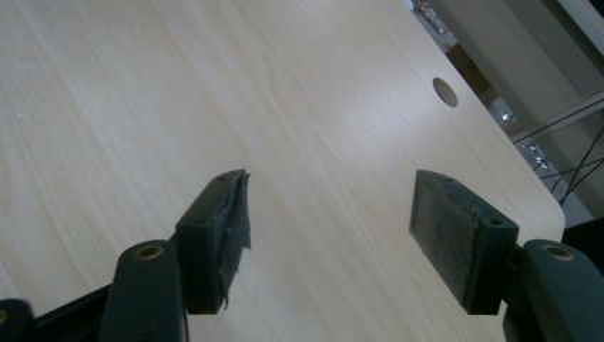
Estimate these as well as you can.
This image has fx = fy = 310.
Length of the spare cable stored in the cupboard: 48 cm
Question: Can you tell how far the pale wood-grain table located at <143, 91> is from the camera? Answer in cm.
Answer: 20.0 cm

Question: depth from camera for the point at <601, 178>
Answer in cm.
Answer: 127.9 cm

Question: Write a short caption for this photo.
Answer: A robot gripper's two dark jaws hang open over a bare, pale wood-grain tabletop.

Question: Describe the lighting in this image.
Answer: Dim, with a soft sheen on the surface

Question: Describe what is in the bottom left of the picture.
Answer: It's a dark gripper finger with a worn, ragged-edged pad.

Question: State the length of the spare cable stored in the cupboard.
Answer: The spare cable is 48 cm long.

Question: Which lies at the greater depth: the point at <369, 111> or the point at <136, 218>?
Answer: the point at <369, 111>

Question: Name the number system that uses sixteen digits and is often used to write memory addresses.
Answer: Hexadecimal

